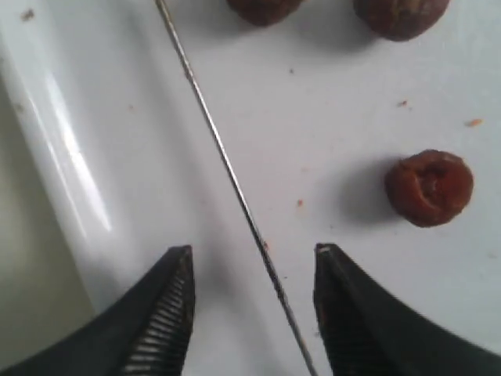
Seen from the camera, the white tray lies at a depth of 14.1 centimetres.
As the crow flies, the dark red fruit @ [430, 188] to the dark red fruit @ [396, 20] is 5.5 centimetres.
